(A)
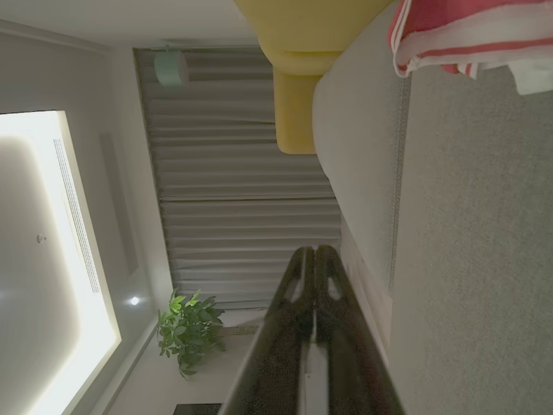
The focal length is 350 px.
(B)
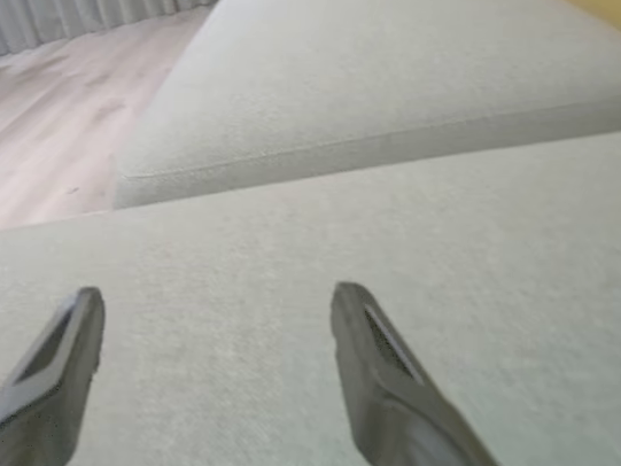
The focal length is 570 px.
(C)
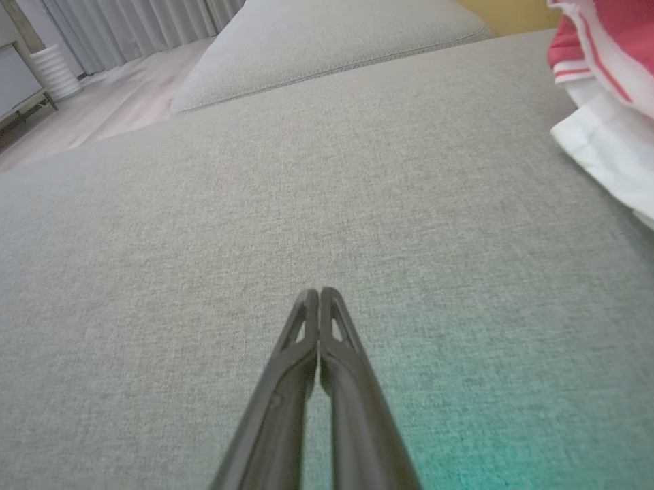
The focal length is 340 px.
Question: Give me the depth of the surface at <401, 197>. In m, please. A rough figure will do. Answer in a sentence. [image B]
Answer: Along the camera's viewing axis, the surface at <401, 197> is 0.3 m out.

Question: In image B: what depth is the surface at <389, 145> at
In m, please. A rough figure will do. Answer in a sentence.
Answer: The picture puts the surface at <389, 145> at a depth of 0.5 m.

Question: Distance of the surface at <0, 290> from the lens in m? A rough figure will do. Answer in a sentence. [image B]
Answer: The estimated depth of the surface at <0, 290> from the camera is 0.3 m.

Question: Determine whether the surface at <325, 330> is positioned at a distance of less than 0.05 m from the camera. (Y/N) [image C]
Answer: N

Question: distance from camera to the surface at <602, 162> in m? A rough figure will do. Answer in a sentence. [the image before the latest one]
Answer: The surface at <602, 162> is at a depth of 0.3 m.

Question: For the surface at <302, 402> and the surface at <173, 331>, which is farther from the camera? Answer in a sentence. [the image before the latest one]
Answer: Of the surface at <302, 402> and the surface at <173, 331>, the one sitting further away is the surface at <173, 331>.

